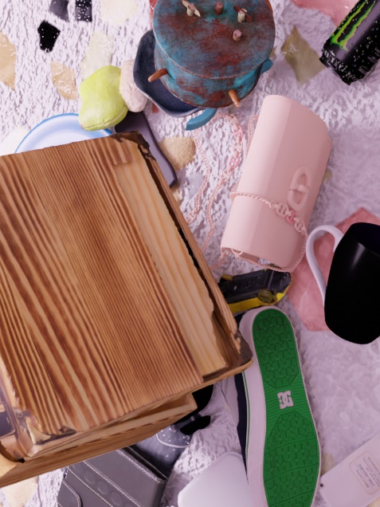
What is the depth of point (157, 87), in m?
0.792
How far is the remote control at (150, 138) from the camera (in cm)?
88.5
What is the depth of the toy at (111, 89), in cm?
87.7
